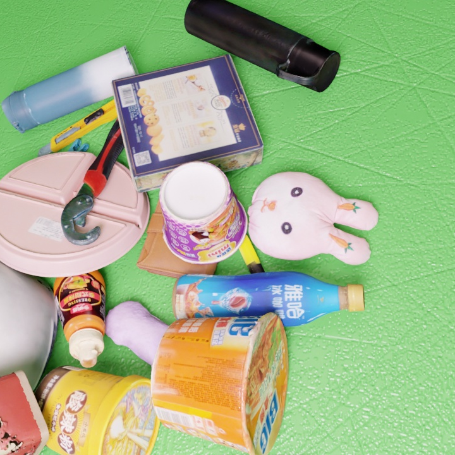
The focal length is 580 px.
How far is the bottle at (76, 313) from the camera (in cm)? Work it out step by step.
Edge pixels: (77, 275), (94, 365)
Real size ≈ 11.5 cm
Apparent size = √((94 − 77)² + (365 − 275)²) = 92 px
Distance from the camera = focal length × real size / apparent size = 580 × 11.5 / 92 = 72.5 cm
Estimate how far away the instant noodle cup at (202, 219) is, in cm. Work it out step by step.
Edge pixels: (202, 161), (202, 264)
Real size ≈ 12.7 cm
Apparent size = 264 − 161 = 103 px
Distance from the camera = focal length × real size / apparent size = 580 × 12.7 / 103 = 71.5 cm
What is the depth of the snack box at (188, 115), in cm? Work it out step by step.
Edge pixels: (122, 141), (251, 110)
Real size ≈ 18.8 cm
Apparent size = √((251 − 122)² + (141 − 110)²) = 133 px
Distance from the camera = focal length × real size / apparent size = 580 × 18.8 / 133 = 82.0 cm
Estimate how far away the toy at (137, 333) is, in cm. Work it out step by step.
Edge pixels: (108, 311), (160, 343)
Real size ≈ 7.6 cm
Apparent size = √((160 − 108)² + (343 − 311)²) = 61 px
Distance from the camera = focal length × real size / apparent size = 580 × 7.6 / 61 = 72.3 cm
